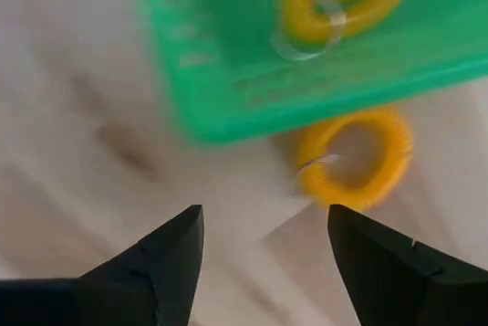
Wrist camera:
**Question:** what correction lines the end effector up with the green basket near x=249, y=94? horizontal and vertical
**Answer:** Correction is 8 millimeters left and 40 millimeters up.

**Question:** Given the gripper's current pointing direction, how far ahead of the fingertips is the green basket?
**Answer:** Looks like 29 millimeters.

